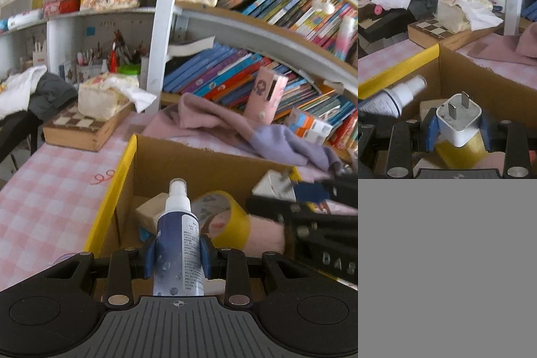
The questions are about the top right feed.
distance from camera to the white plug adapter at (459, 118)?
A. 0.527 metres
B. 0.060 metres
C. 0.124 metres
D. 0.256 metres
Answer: C. 0.124 metres
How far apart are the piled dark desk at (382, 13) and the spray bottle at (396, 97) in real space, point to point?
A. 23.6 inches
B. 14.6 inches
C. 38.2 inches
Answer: A. 23.6 inches
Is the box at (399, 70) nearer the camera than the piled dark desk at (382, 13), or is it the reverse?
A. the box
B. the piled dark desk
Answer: A. the box
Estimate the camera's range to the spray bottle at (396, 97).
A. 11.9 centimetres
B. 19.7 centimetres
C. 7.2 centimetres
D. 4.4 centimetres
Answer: B. 19.7 centimetres
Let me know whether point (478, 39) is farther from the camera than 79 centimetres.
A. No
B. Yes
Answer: A. No
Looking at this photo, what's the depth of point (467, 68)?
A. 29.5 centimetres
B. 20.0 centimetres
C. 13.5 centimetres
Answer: A. 29.5 centimetres
